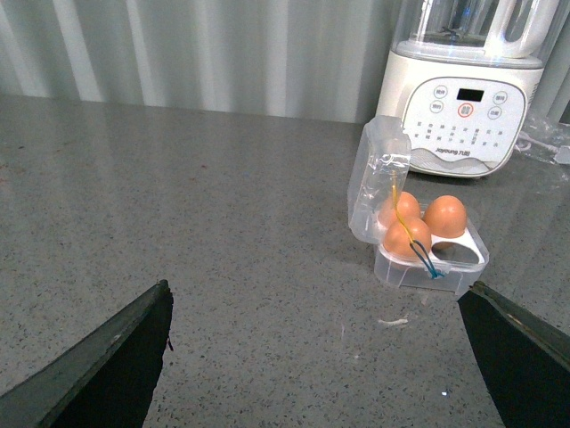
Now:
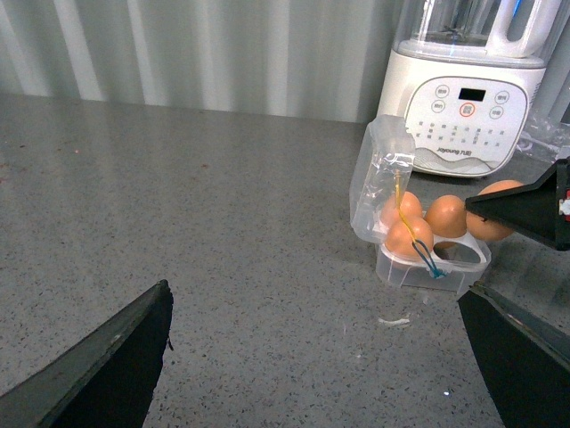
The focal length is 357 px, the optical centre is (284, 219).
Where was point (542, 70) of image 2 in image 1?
[540, 71]
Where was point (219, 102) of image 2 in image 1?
[218, 102]
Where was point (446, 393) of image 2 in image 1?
[444, 393]
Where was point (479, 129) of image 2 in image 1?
[477, 130]
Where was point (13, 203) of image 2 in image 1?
[12, 204]
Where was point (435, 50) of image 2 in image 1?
[434, 50]
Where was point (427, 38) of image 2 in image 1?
[425, 39]
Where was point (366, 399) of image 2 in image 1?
[364, 400]
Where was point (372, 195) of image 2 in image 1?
[369, 196]
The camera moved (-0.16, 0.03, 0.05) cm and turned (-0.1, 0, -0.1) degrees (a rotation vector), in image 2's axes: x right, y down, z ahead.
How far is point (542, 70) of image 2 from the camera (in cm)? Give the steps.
Match in image 1: (540, 71)
Lens distortion: small
Corrected for the turn = (540, 71) rotated by (0.1, 0, 0.1) degrees = (540, 71)
Parallax in x = 540 - 542 = -2 px, too small to triangulate
Depth: about 46.9 cm
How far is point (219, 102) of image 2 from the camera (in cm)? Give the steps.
Match in image 1: (218, 102)
Lens distortion: small
Corrected for the turn = (218, 102) rotated by (0.1, 0, 0.1) degrees = (218, 101)
Parallax in x = 218 - 219 = -1 px, too small to triangulate
Depth: about 78.1 cm
